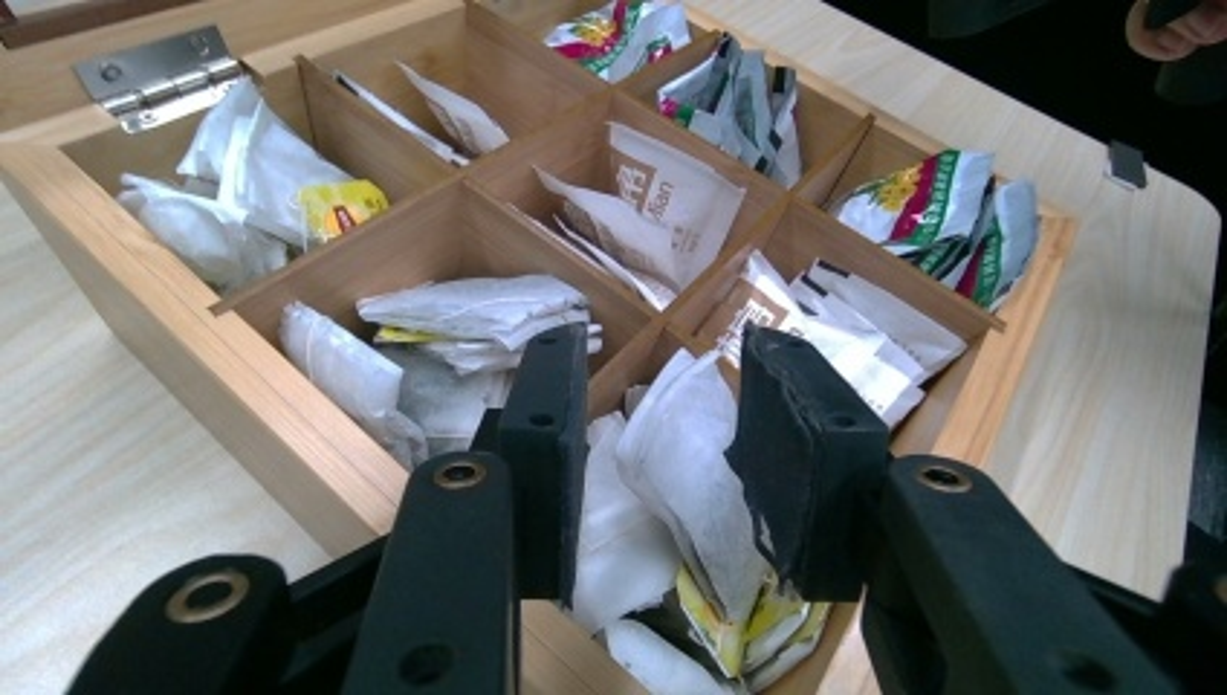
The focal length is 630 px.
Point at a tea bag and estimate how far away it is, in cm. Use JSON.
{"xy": [354, 375], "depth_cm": 13.2}
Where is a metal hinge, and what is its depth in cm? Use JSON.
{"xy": [160, 79], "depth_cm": 17.2}
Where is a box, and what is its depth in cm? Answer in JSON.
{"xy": [452, 233], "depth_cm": 18.0}
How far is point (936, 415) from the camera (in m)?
0.162
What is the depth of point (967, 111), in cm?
40.7
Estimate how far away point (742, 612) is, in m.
0.138
